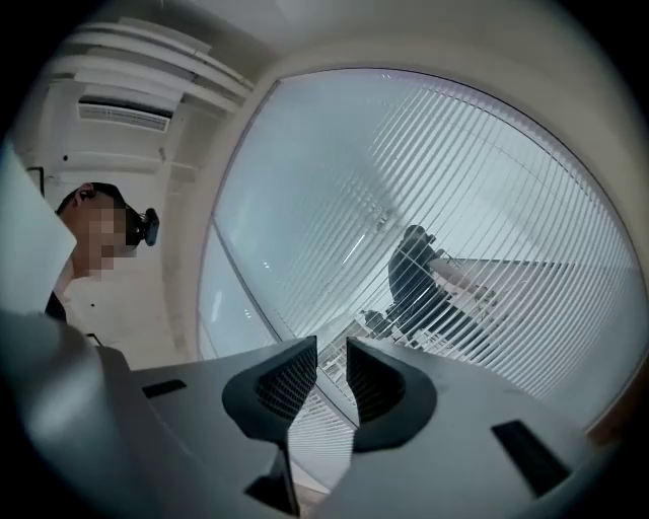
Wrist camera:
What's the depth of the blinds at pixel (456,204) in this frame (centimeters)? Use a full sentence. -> The scene depth at the blinds at pixel (456,204) is 28.2 centimeters.
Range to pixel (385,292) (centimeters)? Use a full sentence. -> The estimated depth of pixel (385,292) from the camera is 38.3 centimeters.
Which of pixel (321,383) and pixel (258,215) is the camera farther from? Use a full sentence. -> Out of pixel (321,383) and pixel (258,215), the one further from the camera is pixel (258,215).
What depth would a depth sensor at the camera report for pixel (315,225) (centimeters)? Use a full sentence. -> The picture puts pixel (315,225) at a depth of 48.5 centimeters.
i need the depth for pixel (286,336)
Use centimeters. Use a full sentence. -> From the look of it, pixel (286,336) is 55.6 centimeters from the camera.
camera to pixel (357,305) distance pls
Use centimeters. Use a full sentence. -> From the viewpoint of this photo, pixel (357,305) is 42.4 centimeters away.
